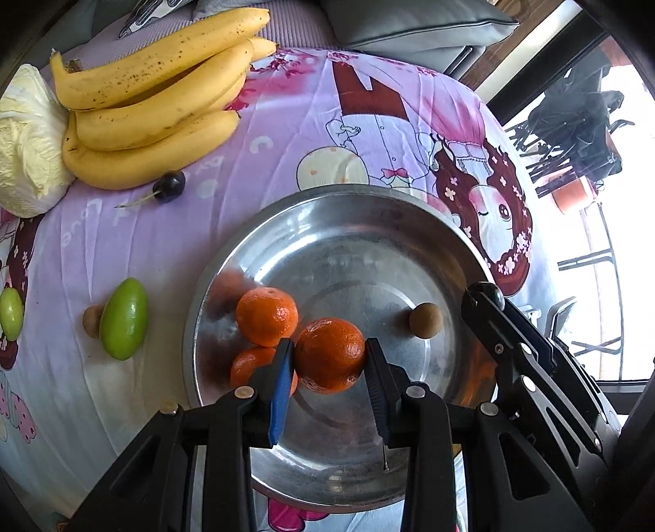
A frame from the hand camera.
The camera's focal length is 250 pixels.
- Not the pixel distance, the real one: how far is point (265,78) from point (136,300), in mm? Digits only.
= 250
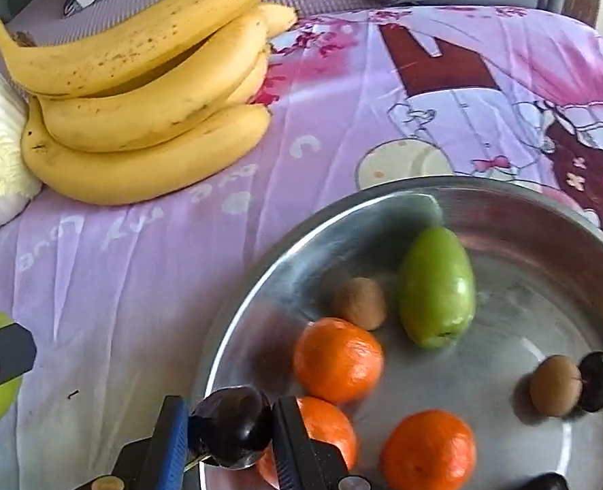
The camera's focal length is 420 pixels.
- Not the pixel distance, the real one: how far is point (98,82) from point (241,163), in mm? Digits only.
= 104
